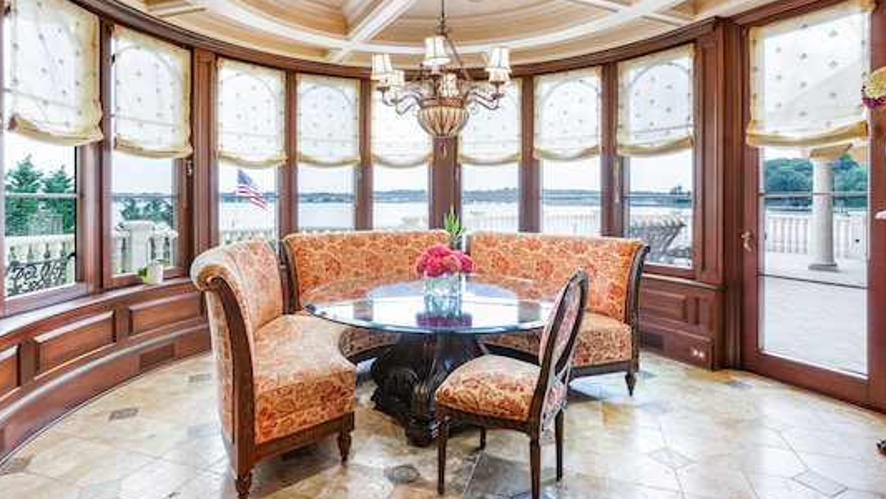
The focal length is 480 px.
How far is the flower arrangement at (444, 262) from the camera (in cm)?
277.5
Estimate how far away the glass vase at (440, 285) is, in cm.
290.2
